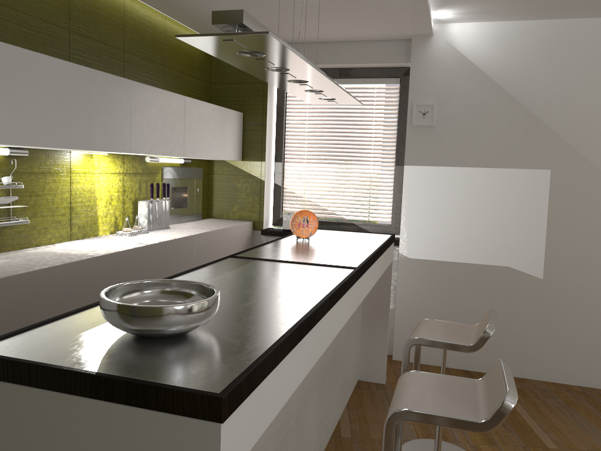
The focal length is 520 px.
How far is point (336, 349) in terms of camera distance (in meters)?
3.09

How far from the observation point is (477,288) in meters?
4.17

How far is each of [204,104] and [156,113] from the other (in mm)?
682

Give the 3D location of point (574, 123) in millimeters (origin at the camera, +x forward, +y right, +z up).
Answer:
(3869, 2036, 761)

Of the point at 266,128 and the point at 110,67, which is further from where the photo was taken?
the point at 266,128

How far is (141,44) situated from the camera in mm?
3716

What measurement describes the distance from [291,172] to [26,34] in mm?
2567

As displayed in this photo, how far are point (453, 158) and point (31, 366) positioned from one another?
3604mm

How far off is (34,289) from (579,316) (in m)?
3.73

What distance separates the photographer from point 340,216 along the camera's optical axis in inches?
188

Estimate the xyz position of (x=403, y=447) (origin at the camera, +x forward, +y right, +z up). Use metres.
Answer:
(2.99, 0.59, -1.28)

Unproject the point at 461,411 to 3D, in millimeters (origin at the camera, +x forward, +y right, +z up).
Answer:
(1860, 576, -664)

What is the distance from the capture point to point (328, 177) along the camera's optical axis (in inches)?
187

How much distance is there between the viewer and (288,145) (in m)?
4.84

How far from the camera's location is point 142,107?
3214 millimetres

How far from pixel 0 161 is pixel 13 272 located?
0.71 meters

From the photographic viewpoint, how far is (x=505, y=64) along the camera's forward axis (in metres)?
3.97

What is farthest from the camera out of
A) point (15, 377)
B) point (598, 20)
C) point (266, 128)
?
point (266, 128)

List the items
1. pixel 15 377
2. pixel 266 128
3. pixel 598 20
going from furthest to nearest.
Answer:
pixel 266 128 > pixel 598 20 > pixel 15 377

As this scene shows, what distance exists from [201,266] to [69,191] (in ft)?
4.36

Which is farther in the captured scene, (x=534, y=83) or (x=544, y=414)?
(x=534, y=83)

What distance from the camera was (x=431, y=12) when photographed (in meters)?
3.79

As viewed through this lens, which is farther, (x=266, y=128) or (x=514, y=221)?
(x=266, y=128)
